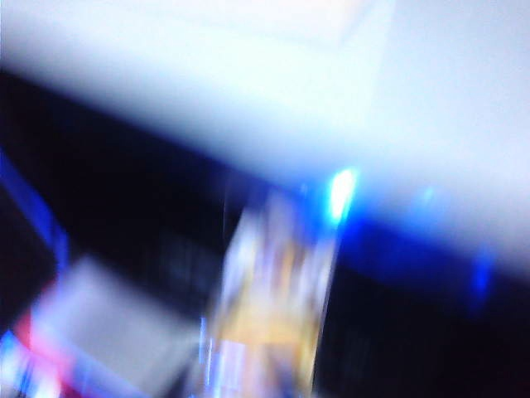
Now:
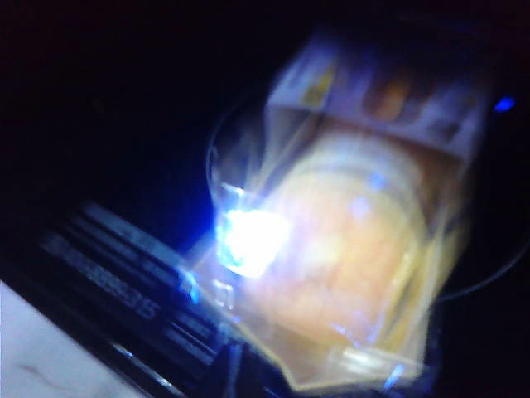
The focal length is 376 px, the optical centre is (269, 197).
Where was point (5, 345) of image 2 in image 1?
[120, 316]
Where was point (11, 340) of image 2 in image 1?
[123, 313]
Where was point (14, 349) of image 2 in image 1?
[126, 318]
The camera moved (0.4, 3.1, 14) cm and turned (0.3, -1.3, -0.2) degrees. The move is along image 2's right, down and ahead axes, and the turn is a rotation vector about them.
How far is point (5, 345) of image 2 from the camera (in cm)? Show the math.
Same point in image 1: (120, 316)
Lens distortion: small
Corrected for the turn = (120, 316) rotated by (-0.3, 1.3, 0.2) degrees = (129, 317)
Shift in x = 129 − 5 = 124 px
Pixels from centre = 129 − 269 = -140 px
Depth = (focal length × move right − pixels from centre × move ahead) / shift = (376 × 0.4 − (-140) × 14) / 124 = (150.4 − (-1960)) / 124 = 2110.4 / 124 = 17.0 cm
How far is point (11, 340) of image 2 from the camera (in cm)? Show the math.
Same point in image 1: (123, 313)
Lens distortion: small
Corrected for the turn = (123, 313) rotated by (-0.3, 1.3, 0.2) degrees = (132, 314)
Shift in x = 132 − 11 = 121 px
Pixels from centre = 132 − 269 = -137 px
Depth = (focal length × move right − pixels from centre × move ahead) / shift = (376 × 0.4 − (-137) × 14) / 121 = (150.4 − (-1918)) / 121 = 2068.4 / 121 = 17.1 cm
